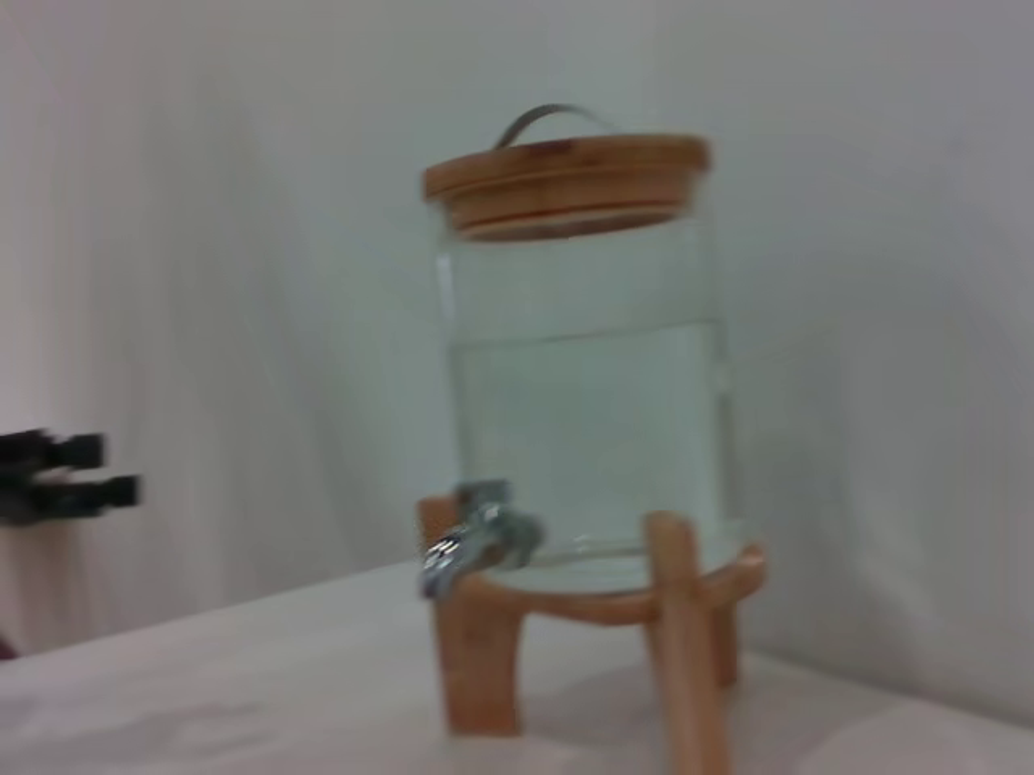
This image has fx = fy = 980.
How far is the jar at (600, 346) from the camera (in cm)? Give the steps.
Real span ≈ 14.5 cm
Endpoints: (450, 360), (724, 336)
Span in pixels = √((724 − 450)² + (360 − 336)²) = 275 px
Distance = focal length × real span / span in pixels = 980 × 14.5 / 275 = 51.7 cm
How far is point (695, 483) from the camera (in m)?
0.490
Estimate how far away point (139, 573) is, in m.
1.967
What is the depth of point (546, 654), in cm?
72.5
